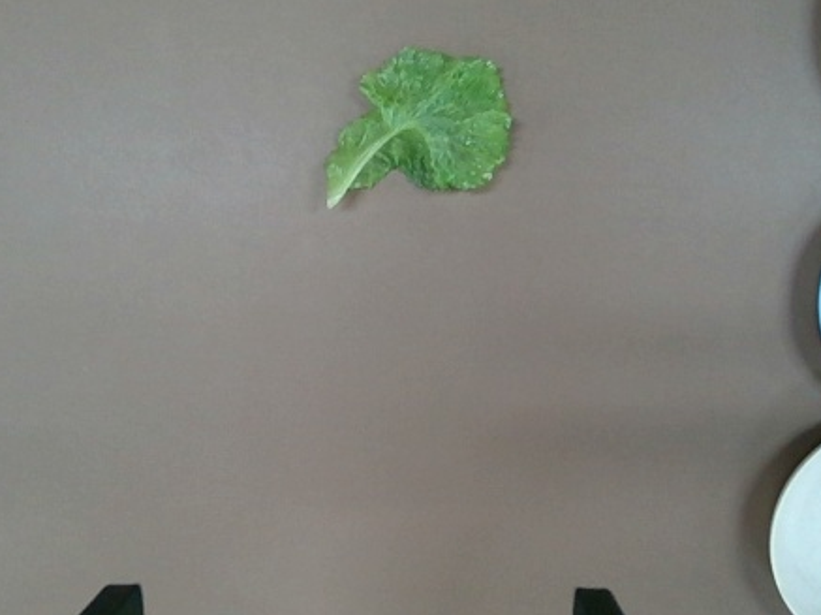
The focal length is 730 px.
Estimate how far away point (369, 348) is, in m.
0.639
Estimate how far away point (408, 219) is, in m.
0.621
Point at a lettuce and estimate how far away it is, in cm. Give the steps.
Position in the image: (438, 125)
Edge pixels: (343, 130), (507, 110)
Size in pixels = √((507 - 343)² + (130 - 110)²) = 165 px
Physical size ≈ 13.6 cm
Distance from the camera = focal length × physical size / size in pixels = 730 × 13.6 / 165 = 60.2 cm
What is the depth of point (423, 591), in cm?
67.3
